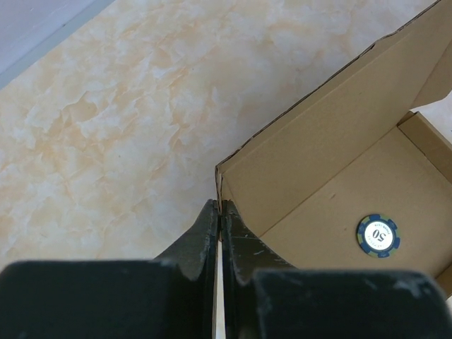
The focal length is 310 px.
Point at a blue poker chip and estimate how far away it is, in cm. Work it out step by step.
Location: (378, 238)
Edges: (372, 214), (382, 257)
Span in the image = sqrt((382 - 372)**2 + (257 - 214)**2) = 44 px
True span ~ 4.0 cm
Distance = focal length * true span / span in the image = 310 * 4.0 / 44 = 28.2 cm
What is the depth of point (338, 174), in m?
0.30
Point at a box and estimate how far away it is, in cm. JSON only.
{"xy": [397, 173], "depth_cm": 29.5}
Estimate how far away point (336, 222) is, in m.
0.29
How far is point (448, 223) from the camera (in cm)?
28.5
